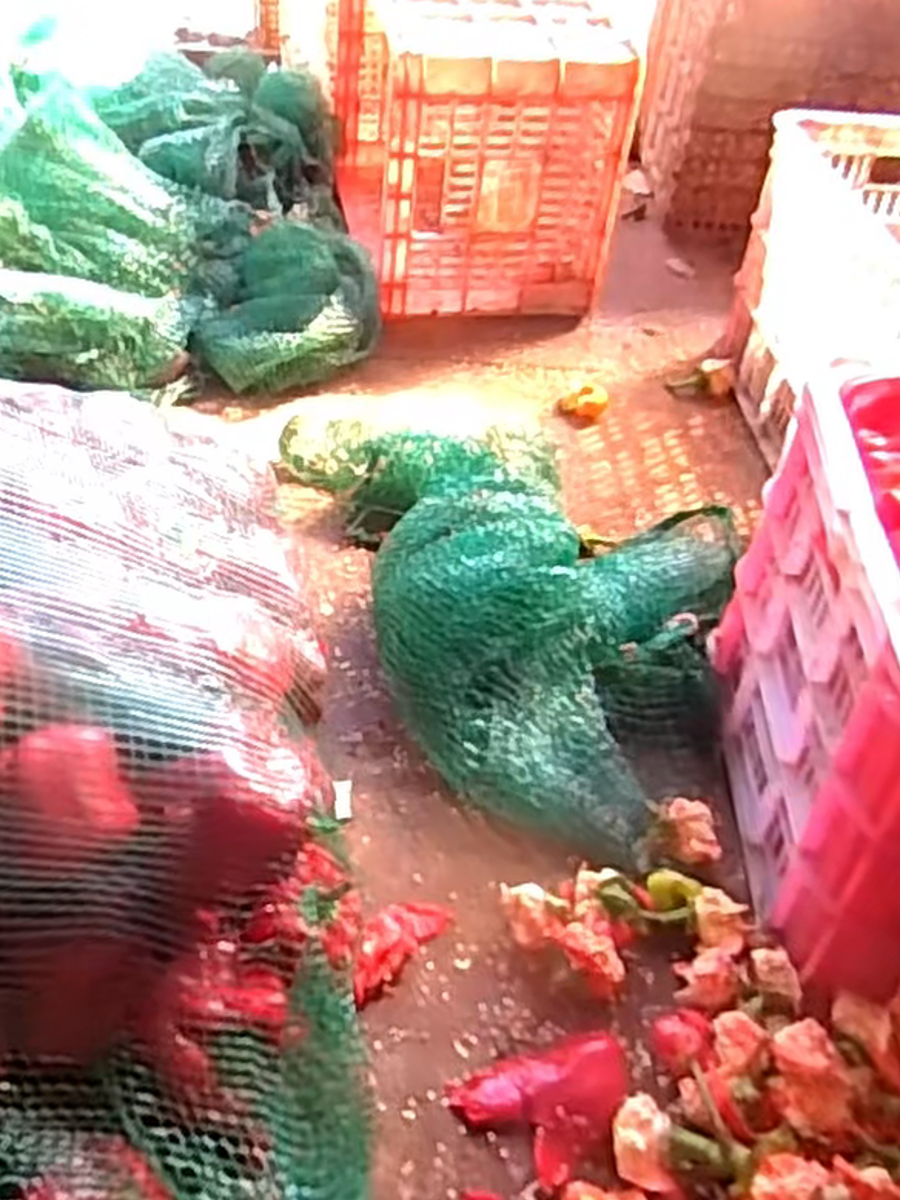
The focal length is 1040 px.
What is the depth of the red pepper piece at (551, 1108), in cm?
60.1
